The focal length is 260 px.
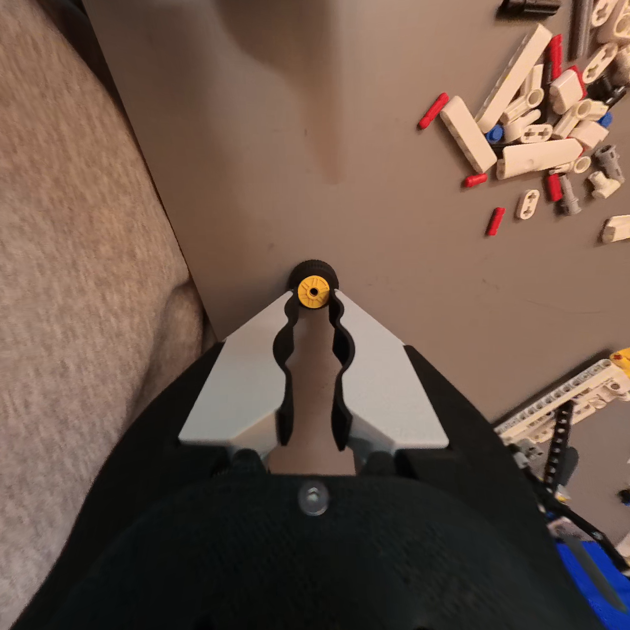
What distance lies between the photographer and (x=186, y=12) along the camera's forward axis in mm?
110

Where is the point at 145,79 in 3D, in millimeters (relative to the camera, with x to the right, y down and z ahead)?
(-77, -106, 119)

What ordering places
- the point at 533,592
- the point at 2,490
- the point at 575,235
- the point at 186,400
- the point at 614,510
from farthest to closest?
the point at 614,510 → the point at 575,235 → the point at 2,490 → the point at 186,400 → the point at 533,592

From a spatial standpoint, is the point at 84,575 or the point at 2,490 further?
the point at 2,490

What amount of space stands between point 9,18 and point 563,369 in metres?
0.38

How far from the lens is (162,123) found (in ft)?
0.42

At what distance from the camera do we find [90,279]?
0.12 m

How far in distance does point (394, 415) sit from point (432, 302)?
132 millimetres

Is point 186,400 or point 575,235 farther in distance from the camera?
point 575,235

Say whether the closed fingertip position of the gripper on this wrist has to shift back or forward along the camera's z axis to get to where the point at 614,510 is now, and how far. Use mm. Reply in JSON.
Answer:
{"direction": "forward", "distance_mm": 184}

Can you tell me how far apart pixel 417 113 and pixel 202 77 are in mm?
103

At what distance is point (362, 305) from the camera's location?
0.18 metres

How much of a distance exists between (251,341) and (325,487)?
5.5 centimetres

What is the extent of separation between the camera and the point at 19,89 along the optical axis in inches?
4.24

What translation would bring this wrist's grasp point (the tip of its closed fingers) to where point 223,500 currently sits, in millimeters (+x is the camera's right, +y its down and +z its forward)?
(-17, 49, -103)

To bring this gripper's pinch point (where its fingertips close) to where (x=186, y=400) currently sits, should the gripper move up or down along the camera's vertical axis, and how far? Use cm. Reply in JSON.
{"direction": "down", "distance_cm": 3.8}

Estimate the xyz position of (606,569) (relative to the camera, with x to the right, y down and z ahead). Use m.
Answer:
(0.361, 0.316, 0.328)

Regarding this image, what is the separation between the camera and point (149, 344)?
148 millimetres

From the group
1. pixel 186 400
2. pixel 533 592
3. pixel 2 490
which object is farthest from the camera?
pixel 2 490

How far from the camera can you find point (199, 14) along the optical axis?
110 millimetres

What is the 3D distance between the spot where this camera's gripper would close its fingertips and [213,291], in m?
0.07

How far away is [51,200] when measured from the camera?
0.384 feet

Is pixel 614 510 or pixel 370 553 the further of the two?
pixel 614 510

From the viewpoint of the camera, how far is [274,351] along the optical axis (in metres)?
0.09

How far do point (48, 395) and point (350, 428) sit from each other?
13.7 cm

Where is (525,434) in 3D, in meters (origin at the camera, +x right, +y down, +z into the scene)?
(0.189, 0.107, 0.237)

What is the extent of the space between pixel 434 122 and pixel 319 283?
9.8cm
